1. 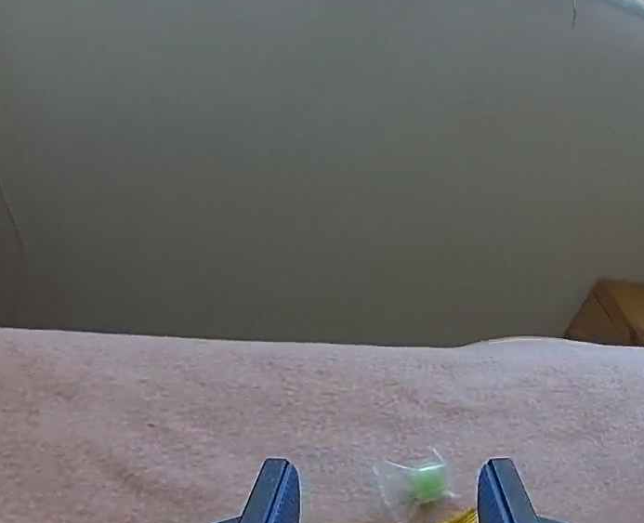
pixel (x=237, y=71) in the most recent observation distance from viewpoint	56cm.
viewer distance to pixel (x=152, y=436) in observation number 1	21cm.
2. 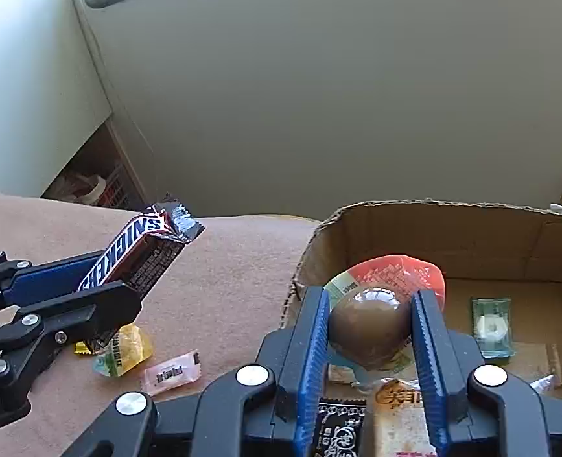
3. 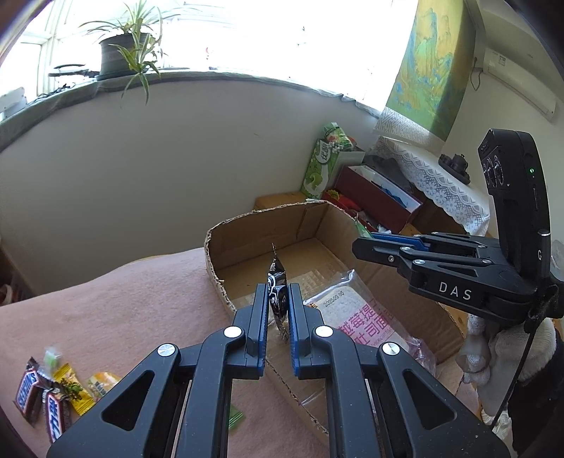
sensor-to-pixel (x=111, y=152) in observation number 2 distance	90cm.
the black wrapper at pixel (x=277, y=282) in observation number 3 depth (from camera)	12cm.
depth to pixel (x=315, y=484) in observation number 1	21cm.
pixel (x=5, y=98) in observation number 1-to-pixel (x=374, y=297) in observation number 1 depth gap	27cm.
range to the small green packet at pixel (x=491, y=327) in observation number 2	21cm.
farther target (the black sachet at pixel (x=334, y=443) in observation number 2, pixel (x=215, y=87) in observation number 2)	Pixel (x=215, y=87) in observation number 2.
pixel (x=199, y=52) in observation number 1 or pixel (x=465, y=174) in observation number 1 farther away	Pixel (x=465, y=174) in observation number 1.
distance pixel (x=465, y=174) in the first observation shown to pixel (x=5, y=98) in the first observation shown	54cm.
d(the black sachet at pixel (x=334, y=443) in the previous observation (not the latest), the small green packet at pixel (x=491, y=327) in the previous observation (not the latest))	11cm.
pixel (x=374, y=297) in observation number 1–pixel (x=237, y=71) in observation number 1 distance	38cm.
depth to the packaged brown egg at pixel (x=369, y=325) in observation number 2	11cm.
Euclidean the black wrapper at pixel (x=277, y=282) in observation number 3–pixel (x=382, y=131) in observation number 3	108cm.
